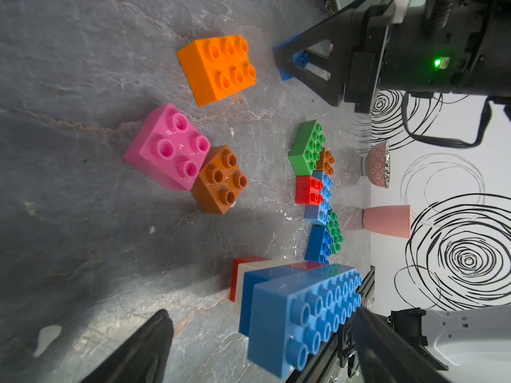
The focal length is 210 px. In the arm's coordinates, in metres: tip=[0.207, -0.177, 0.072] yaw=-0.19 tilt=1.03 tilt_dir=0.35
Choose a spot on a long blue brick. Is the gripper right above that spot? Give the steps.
Long blue brick: pixel (302, 314)
Where the gripper would land: (260, 315)
Offset right in the image ≈ 0.008 m
Offset up in the image ≈ 0.002 m
Image right, in the arm's axes = (cos(yaw), sin(yaw)) = (cos(-0.19), sin(-0.19)) = (0.982, -0.189)
Image up, in the arm's axes = (-sin(yaw), cos(yaw)) = (0.189, 0.982)
Move = offset right × image right + offset up × image up = 0.008 × (0.982, -0.189) + 0.002 × (0.189, 0.982) = (0.008, 0.000) m
New position = tip + move = (0.207, -0.177) + (0.008, 0.000) = (0.215, -0.177) m
Length of the move = √(0.008² + 0.000²) = 0.008 m
Lined up (within 0.02 m)? 0.008 < 0.02, so yes
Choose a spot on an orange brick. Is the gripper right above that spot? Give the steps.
Orange brick: pixel (218, 68)
Where the gripper would land: (260, 315)
Offset right in the image ≈ 0.021 m, after correcting for the viewing angle (in raw pixels, the point is left of the landing spot)
Offset up in the image ≈ 0.125 m
Image right, in the arm's axes = (cos(yaw), sin(yaw)) = (cos(-0.19), sin(-0.19)) = (0.982, -0.189)
Image up, in the arm's axes = (-sin(yaw), cos(yaw)) = (0.189, 0.982)
Move = offset right × image right + offset up × image up = 0.021 × (0.982, -0.189) + 0.125 × (0.189, 0.982) = (0.044, 0.119) m
New position = tip + move = (0.207, -0.177) + (0.044, 0.119) = (0.251, -0.058) m
Length of the move = √(0.044² + 0.119²) = 0.127 m
Lined up (within 0.02 m)? 0.127 ≥ 0.02, so no
